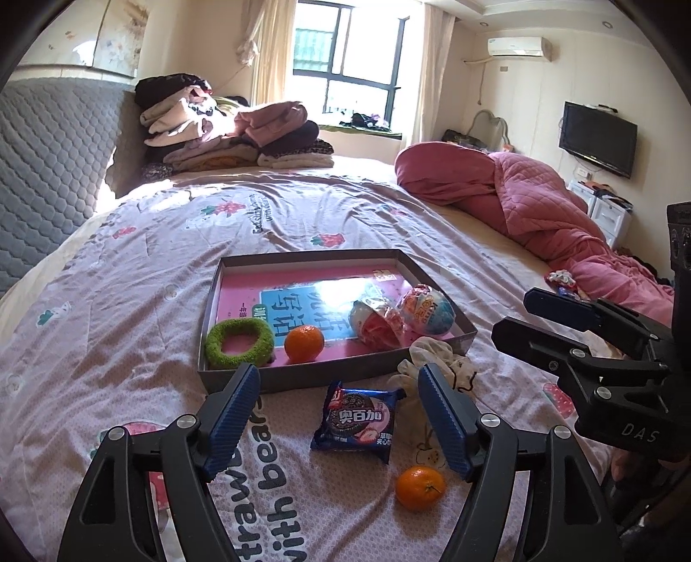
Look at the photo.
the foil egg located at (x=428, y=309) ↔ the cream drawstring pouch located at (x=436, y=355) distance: 0.064 meters.
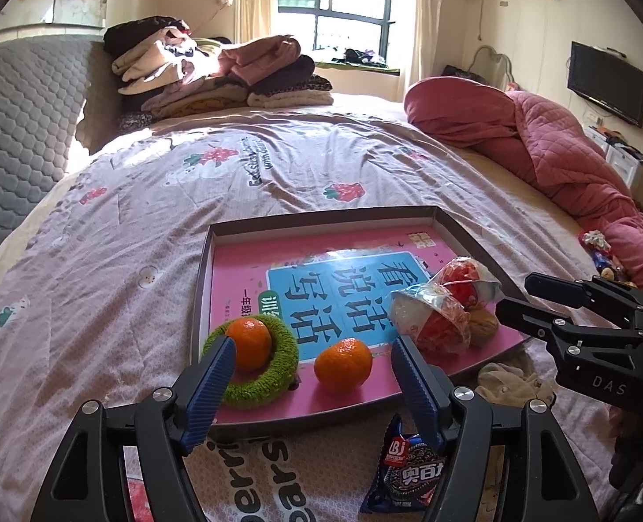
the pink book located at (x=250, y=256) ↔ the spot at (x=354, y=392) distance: 0.184 meters.
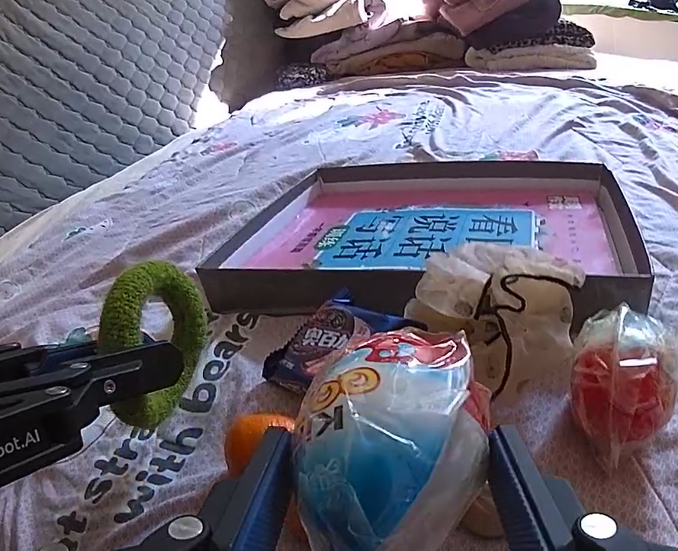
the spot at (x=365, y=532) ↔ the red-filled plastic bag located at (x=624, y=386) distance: 0.119 meters.
